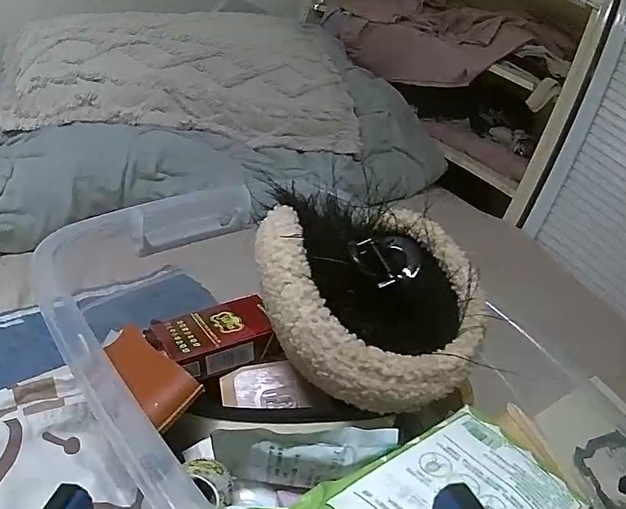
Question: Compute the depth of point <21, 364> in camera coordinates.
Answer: 382mm.

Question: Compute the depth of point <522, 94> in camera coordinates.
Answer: 1101mm.

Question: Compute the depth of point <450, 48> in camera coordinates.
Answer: 1108mm.

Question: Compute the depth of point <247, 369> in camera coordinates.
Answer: 317mm.

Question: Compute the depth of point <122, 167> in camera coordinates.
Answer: 647mm.

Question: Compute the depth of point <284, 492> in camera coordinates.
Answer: 223mm.

